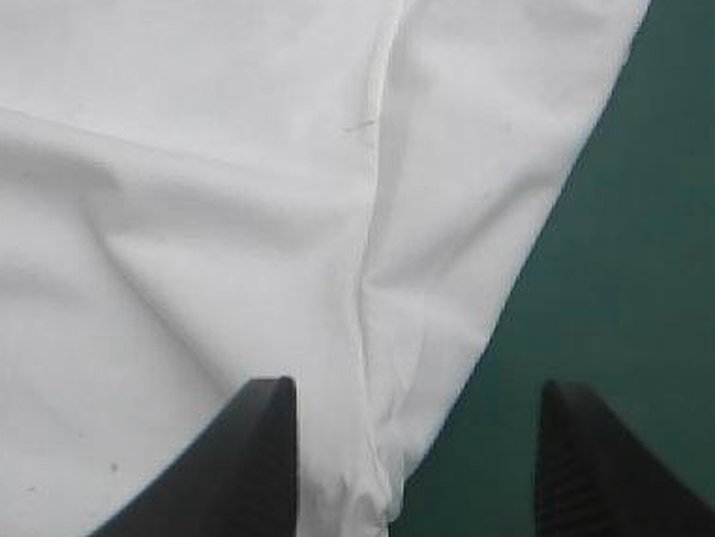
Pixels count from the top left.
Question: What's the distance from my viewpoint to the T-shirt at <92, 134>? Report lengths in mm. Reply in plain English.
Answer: From the viewpoint of this photo, the T-shirt at <92, 134> is 330 mm away.

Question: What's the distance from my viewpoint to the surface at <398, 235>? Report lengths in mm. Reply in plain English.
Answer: From the viewpoint of this photo, the surface at <398, 235> is 324 mm away.

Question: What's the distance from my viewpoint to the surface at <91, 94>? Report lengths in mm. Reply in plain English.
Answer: From the viewpoint of this photo, the surface at <91, 94> is 331 mm away.

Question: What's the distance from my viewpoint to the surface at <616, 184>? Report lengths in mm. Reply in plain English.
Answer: From the viewpoint of this photo, the surface at <616, 184> is 325 mm away.

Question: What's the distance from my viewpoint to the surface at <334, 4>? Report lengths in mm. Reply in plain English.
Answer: From the viewpoint of this photo, the surface at <334, 4> is 330 mm away.

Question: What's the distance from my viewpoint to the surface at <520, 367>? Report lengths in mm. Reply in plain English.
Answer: From the viewpoint of this photo, the surface at <520, 367> is 324 mm away.

